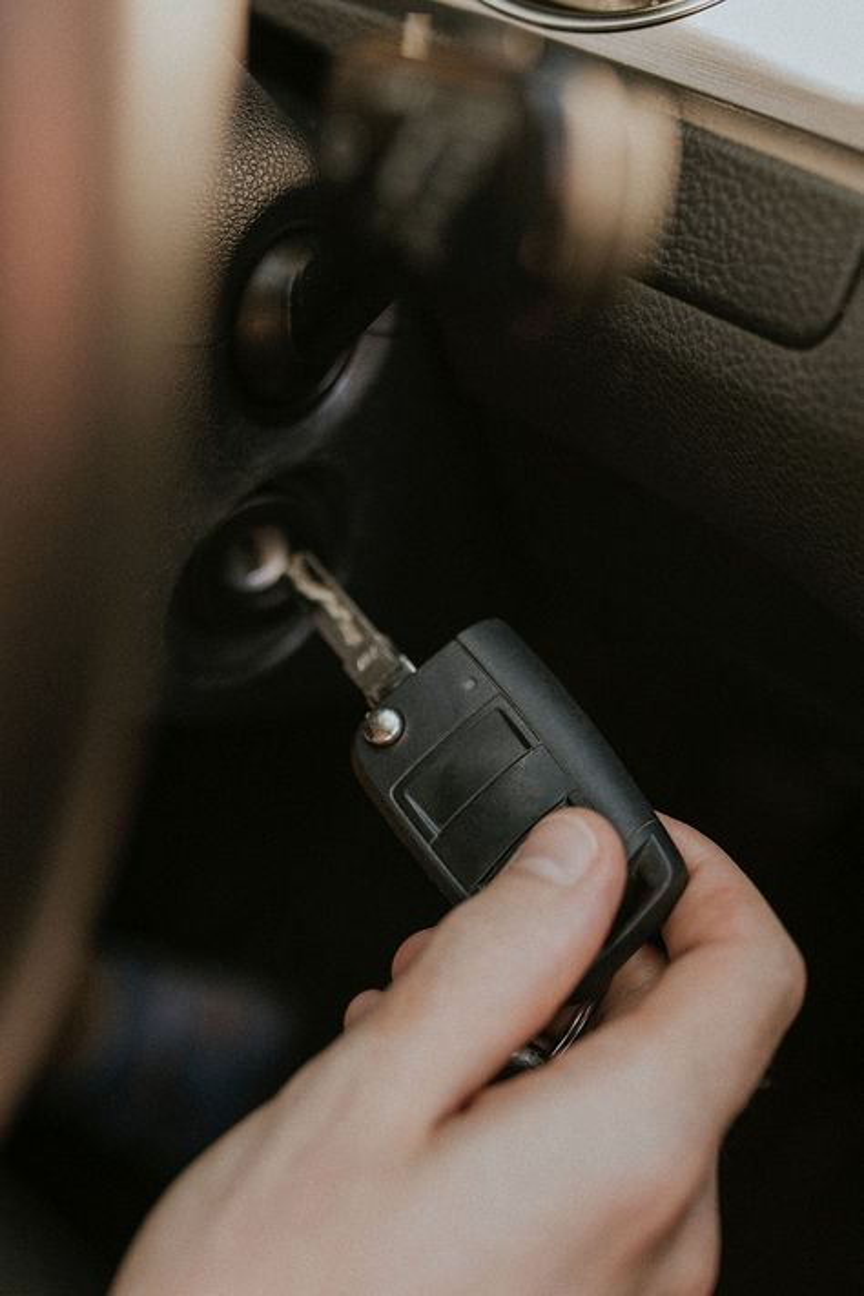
I'm curious how wide the car key is. Use m. Digits only. 0.041
What gripper opening do I need for the metal key blade near (347, 629) in m? Digits only. 0.010
distance camera the car key
Use m. Digits only. 0.407
Say the depth of the metal key blade near (347, 629). Use m. Digits only. 0.461
The car key near (489, 770) from the metal key blade near (347, 629), distance in m? Digits only. 0.067
